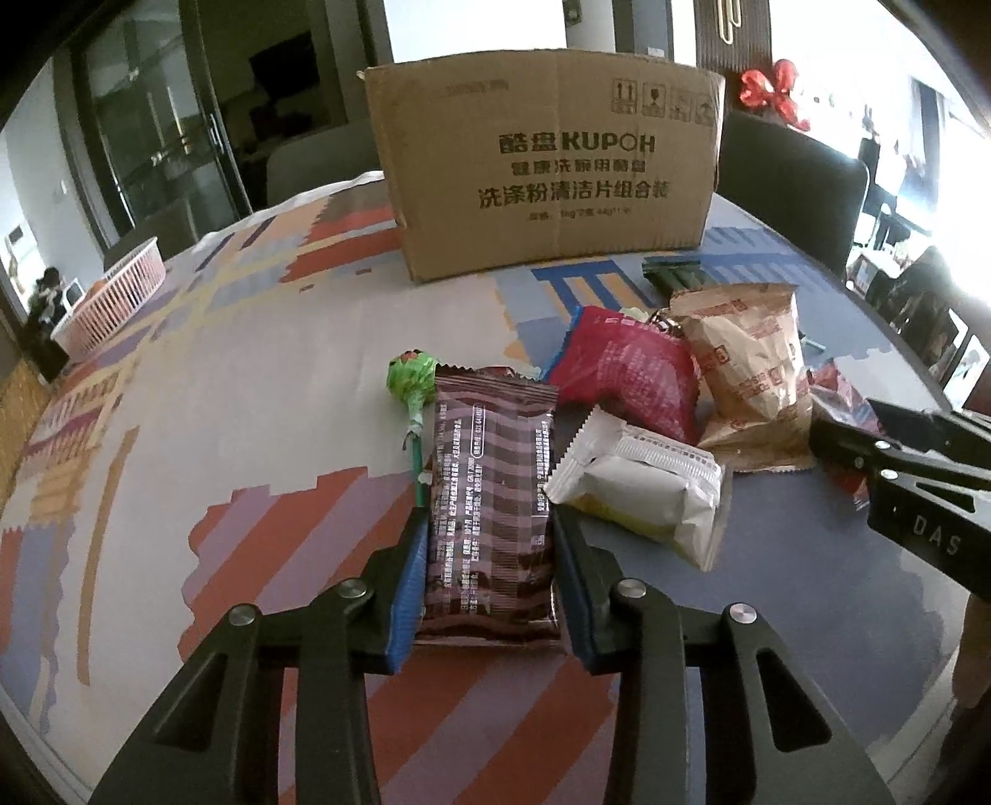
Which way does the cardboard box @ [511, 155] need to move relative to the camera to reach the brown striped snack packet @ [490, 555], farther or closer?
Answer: Closer
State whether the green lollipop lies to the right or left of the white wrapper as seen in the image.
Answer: Left
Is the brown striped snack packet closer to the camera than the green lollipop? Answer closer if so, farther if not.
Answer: Closer
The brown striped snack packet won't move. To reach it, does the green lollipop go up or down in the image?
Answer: Down
